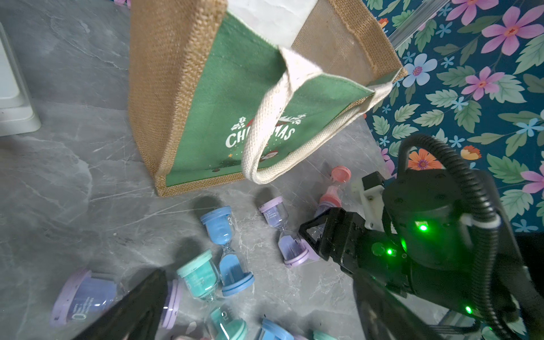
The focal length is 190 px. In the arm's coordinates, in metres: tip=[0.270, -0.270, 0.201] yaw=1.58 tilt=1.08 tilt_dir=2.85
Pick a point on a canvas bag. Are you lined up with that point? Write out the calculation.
Canvas bag: pixel (221, 90)
Going straight down, the gripper lands at: (196, 285)
Error right in the picture ≈ -0.034 m, after correcting for the viewing angle (in raw pixels, the point is right of the landing spot)
Error up in the picture ≈ 0.111 m
Picture right, in the arm's axes = (cos(yaw), sin(yaw)) = (cos(1.58), sin(1.58)) = (-0.009, 1.000)
Picture up, in the arm's axes = (-sin(yaw), cos(yaw)) = (-1.000, -0.009)
Move = error right * picture right + error up * picture up = -0.034 * (-0.009, 1.000) + 0.111 * (-1.000, -0.009) = (-0.111, -0.035) m
Goal = tip + move = (0.270, -0.270) + (-0.111, -0.035) = (0.159, -0.305) m
Distance to move = sqrt((-0.111)^2 + (-0.035)^2) = 0.116 m
Lined up (within 0.02 m)? 0.116 >= 0.02, so no
